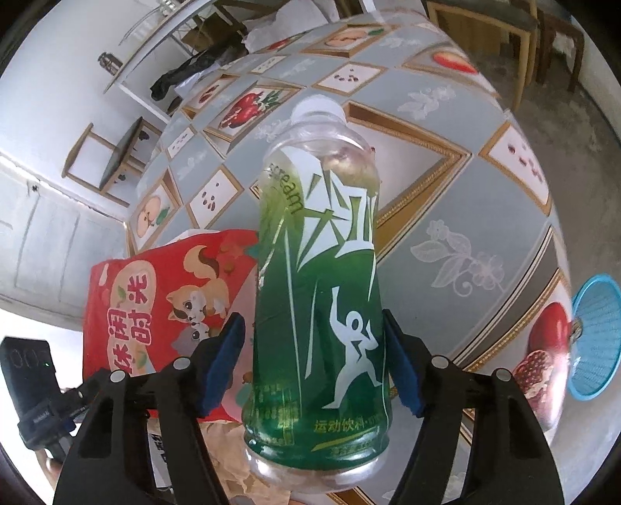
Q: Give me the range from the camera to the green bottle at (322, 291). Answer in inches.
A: 3.5 in
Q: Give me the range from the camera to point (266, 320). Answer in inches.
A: 3.5 in
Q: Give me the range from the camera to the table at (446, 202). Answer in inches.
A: 5.2 in
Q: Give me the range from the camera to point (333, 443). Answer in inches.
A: 2.5 in
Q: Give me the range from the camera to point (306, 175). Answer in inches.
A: 3.9 in
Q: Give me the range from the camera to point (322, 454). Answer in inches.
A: 2.4 in
